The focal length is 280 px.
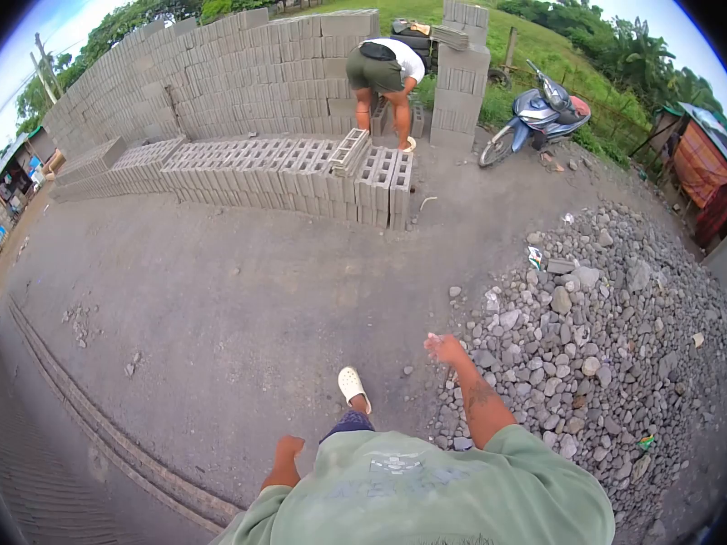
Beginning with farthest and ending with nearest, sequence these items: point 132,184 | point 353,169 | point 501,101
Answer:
point 501,101
point 132,184
point 353,169

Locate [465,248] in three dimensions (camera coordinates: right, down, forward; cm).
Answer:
(67.9, -16.7, 176.7)

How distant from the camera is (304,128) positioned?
8.268 feet

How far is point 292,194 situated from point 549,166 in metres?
2.463

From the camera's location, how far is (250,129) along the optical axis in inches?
102.93

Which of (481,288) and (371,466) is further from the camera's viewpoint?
(481,288)

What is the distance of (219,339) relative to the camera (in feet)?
4.895

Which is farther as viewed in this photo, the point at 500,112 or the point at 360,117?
the point at 500,112

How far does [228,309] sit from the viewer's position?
1.607 metres

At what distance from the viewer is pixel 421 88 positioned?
3.040m

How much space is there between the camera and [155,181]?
6.973 feet

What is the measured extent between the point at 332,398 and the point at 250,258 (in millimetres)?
1069

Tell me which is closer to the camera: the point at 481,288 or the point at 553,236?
the point at 481,288

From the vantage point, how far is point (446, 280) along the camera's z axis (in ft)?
5.352

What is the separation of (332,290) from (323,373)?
50.5 cm

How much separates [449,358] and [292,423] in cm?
103.9

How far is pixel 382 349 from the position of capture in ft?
4.694

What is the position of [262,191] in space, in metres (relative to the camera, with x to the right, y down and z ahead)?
(-0.703, -0.572, 1.808)

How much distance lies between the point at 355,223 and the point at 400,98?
1.040m

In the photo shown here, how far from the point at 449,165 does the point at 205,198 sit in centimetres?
209.0

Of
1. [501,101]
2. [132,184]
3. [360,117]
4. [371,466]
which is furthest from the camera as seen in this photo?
[501,101]

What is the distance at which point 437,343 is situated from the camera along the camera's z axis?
631 mm

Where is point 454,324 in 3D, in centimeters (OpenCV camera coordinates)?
(51.3, 29.0, 149.4)
